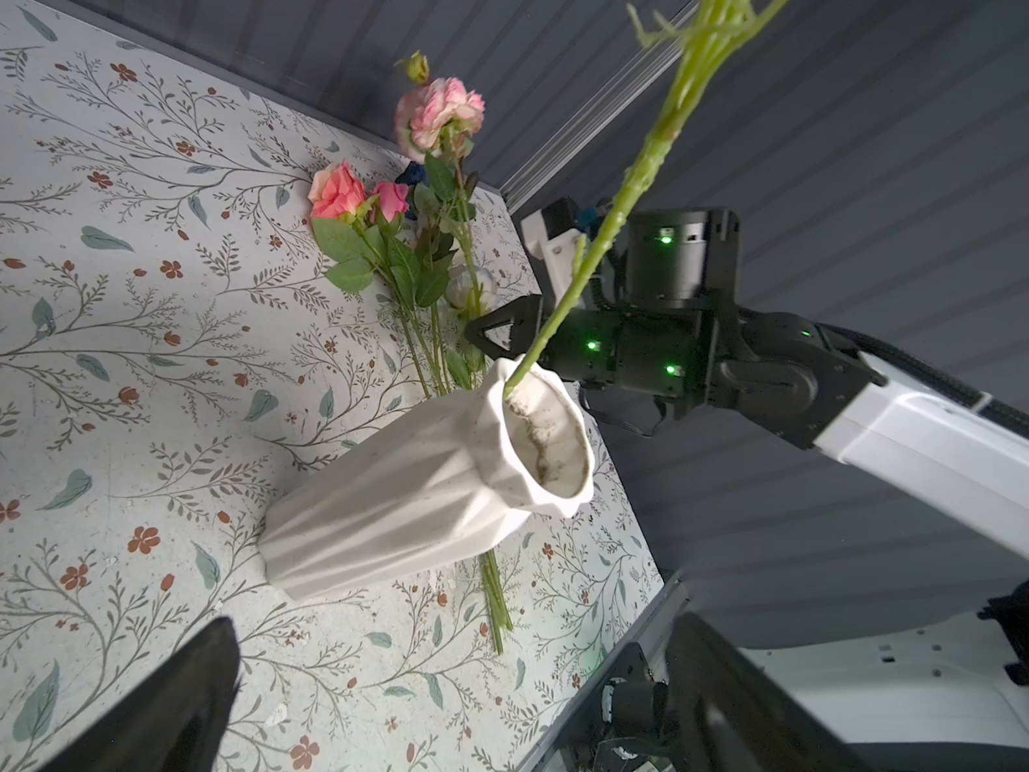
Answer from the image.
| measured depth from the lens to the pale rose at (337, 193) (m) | 0.459 |
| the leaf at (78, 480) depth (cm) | 26.8 |
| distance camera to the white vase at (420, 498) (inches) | 7.8 |
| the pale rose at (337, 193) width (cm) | 5.8 |
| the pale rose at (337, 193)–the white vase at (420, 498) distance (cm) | 36.9 |
